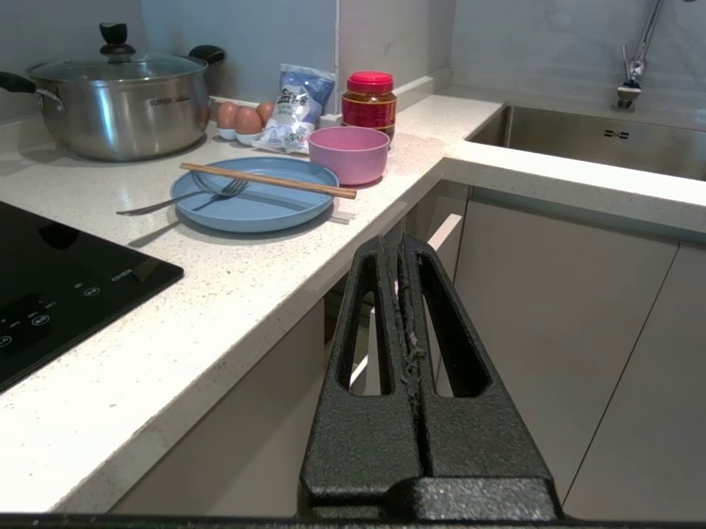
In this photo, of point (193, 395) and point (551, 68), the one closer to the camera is point (193, 395).
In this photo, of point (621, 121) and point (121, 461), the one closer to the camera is point (121, 461).
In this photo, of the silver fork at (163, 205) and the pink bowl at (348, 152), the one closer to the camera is the silver fork.
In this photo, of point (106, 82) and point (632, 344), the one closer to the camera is point (106, 82).
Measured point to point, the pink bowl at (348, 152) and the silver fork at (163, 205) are 24.4 cm apart.
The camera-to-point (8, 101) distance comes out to 71.4 cm.
